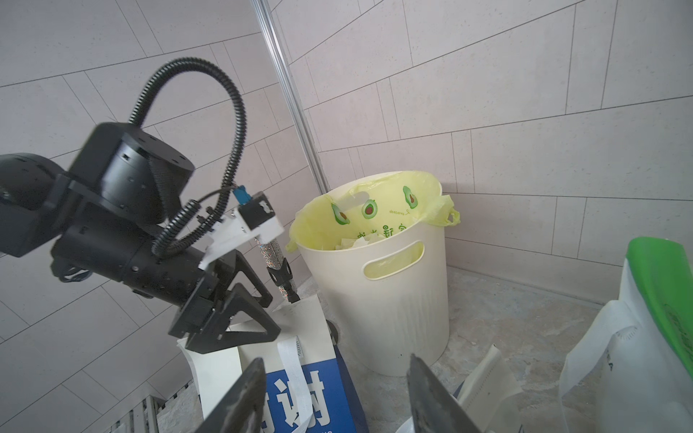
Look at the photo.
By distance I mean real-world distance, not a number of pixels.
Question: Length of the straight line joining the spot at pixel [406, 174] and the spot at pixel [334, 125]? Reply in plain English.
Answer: Taking depth into account, the spot at pixel [406, 174] and the spot at pixel [334, 125] are 32.1 centimeters apart.

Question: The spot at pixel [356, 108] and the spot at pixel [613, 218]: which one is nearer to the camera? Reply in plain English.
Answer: Between the spot at pixel [356, 108] and the spot at pixel [613, 218], the one more in the foreground is the spot at pixel [613, 218].

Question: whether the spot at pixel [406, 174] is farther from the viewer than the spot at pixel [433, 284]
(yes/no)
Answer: yes

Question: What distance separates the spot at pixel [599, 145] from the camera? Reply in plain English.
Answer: The spot at pixel [599, 145] sits 36.2 centimeters from the camera.

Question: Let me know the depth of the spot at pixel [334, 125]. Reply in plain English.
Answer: Along the camera's viewing axis, the spot at pixel [334, 125] is 69.8 centimeters out.

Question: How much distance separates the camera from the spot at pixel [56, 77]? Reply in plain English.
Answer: Looking through the camera, the spot at pixel [56, 77] is about 47.1 centimeters away.

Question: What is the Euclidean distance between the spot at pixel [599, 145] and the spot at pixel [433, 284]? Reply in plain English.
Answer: The direct distance between the spot at pixel [599, 145] and the spot at pixel [433, 284] works out to 31.3 centimeters.

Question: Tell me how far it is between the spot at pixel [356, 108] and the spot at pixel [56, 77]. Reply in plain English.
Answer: The estimated distance from the spot at pixel [56, 77] to the spot at pixel [356, 108] is 61.3 centimeters.

